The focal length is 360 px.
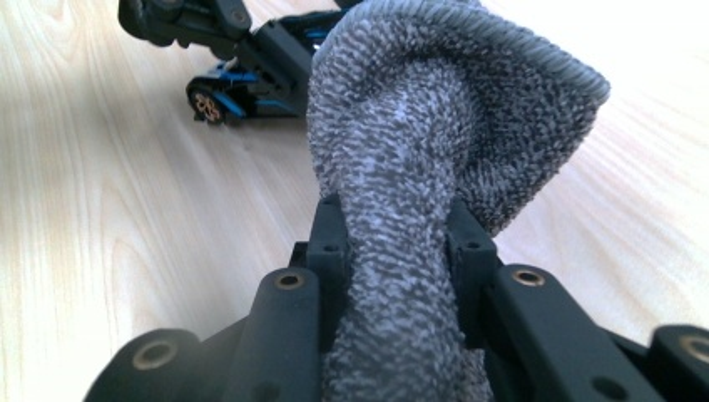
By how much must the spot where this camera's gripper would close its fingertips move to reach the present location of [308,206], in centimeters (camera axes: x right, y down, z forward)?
(-3.2, -0.3, 7.2)

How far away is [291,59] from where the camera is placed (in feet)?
0.44

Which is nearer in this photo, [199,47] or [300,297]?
[300,297]

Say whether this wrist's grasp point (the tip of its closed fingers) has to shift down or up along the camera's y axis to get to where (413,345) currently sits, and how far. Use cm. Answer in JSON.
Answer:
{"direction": "down", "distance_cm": 2.0}

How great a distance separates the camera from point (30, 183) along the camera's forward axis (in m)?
0.21

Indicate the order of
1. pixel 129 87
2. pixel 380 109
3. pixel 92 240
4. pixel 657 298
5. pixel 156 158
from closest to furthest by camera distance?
pixel 380 109 < pixel 657 298 < pixel 92 240 < pixel 156 158 < pixel 129 87

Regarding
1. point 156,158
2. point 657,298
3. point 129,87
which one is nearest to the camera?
point 657,298

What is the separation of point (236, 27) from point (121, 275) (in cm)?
12.8

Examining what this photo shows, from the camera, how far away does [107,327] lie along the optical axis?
0.526 feet

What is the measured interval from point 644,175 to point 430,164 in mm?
154

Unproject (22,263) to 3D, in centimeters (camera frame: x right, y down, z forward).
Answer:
(-16.7, 3.2, 18.2)

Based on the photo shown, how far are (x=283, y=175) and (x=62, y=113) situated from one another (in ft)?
0.56

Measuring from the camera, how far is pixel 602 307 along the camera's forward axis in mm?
146

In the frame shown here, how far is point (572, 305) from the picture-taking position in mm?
62

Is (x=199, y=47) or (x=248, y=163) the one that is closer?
(x=248, y=163)

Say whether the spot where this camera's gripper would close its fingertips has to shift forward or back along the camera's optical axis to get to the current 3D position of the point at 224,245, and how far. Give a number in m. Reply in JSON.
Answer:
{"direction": "forward", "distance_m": 0.065}

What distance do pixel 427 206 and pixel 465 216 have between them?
1.2cm

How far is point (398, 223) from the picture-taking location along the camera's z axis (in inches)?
3.08

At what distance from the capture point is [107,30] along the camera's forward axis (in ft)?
0.96

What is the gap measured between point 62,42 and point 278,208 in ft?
0.84

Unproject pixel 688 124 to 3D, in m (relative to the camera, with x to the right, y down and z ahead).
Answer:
(0.175, -0.040, 0.190)

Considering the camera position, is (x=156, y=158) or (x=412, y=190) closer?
(x=412, y=190)

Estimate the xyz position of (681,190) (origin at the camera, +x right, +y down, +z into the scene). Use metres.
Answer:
(0.154, -0.005, 0.170)

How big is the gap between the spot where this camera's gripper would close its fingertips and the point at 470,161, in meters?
0.03

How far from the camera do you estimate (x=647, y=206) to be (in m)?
0.17

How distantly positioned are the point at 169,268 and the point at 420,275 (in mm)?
143

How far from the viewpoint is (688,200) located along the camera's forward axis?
16.7 cm
